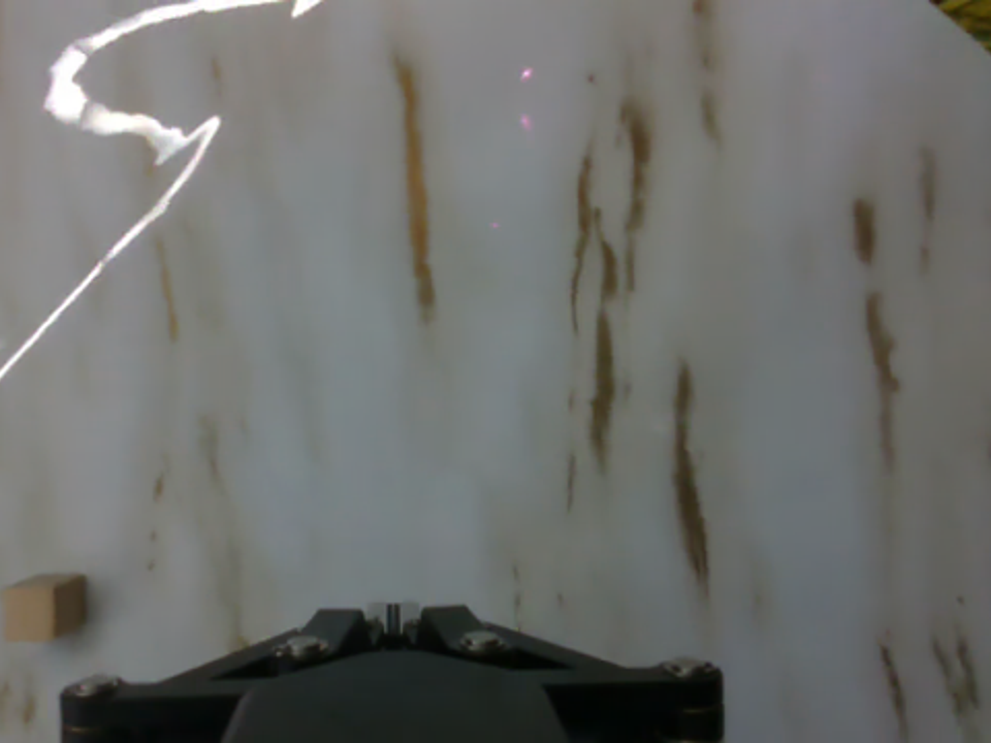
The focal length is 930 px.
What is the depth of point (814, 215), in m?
0.289
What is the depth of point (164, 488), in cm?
33.3
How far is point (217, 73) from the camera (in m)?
0.332
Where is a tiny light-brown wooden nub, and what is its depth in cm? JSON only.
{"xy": [42, 599], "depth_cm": 32.1}
